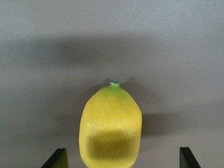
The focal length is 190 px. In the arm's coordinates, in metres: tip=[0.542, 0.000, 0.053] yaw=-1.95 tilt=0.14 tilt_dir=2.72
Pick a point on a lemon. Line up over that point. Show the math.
Lemon: at (109, 130)
Where the gripper would land: (124, 150)
Gap right in the image ≈ -0.010 m
Gap up in the image ≈ 0.022 m
Image right, in the arm's axes = (cos(yaw), sin(yaw)) = (cos(-1.95), sin(-1.95)) = (-0.370, -0.929)
Image up, in the arm's axes = (-sin(yaw), cos(yaw)) = (0.929, -0.370)
Move = gap right * image right + gap up * image up = -0.010 * (-0.370, -0.929) + 0.022 * (0.929, -0.370) = (0.024, 0.001) m
Target = tip + move = (0.542, 0.000) + (0.024, 0.001) = (0.566, 0.001) m
Length of the move = sqrt(0.024^2 + 0.001^2) = 0.024 m
Lined up to begin with (within 0.02 m)? 0.024 >= 0.02, so no
